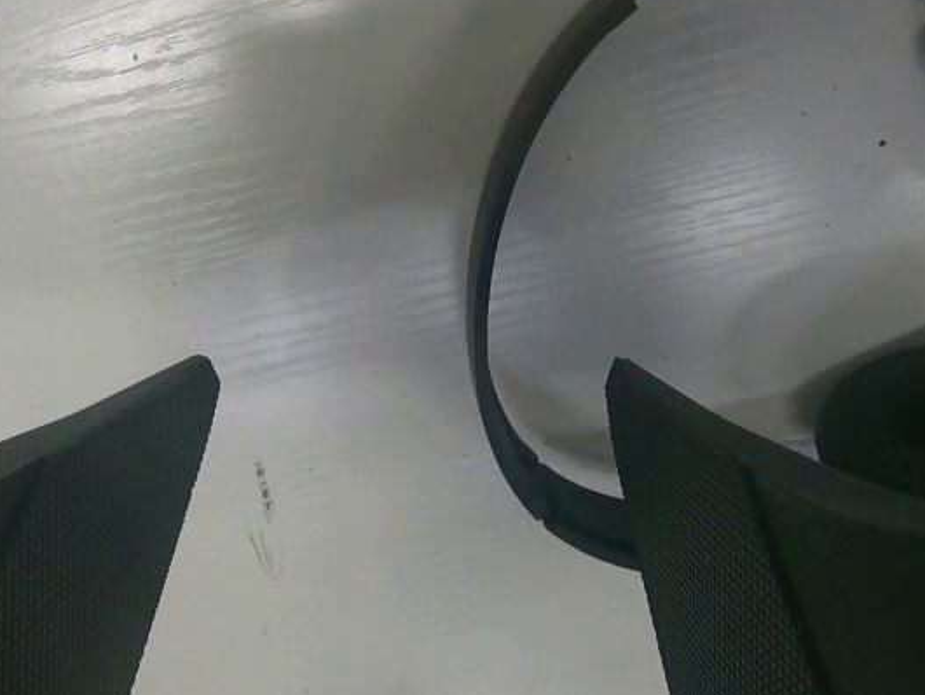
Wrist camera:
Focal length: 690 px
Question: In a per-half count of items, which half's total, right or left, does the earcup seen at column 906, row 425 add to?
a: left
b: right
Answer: b

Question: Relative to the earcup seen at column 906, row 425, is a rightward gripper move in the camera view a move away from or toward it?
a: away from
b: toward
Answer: b

